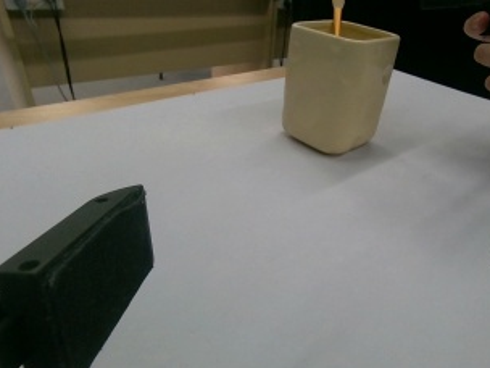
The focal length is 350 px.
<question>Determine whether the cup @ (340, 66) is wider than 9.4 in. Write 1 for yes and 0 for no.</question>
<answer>0</answer>
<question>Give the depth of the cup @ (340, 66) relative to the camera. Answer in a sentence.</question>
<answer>The camera is separated from the cup @ (340, 66) by 29.9 cm.</answer>
